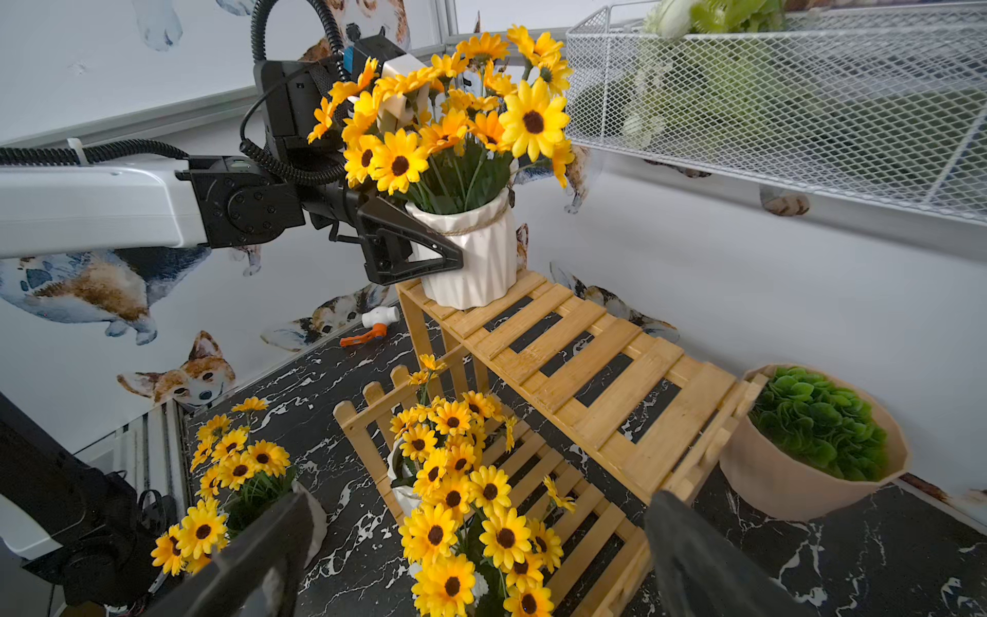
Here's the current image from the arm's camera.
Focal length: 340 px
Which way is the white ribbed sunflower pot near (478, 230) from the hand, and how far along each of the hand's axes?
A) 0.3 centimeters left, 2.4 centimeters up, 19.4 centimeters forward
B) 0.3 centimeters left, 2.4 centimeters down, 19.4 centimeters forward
A)
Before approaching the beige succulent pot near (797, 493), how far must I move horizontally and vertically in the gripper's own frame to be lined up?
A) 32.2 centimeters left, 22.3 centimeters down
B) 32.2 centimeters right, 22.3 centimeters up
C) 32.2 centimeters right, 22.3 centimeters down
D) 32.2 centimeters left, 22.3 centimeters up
C)
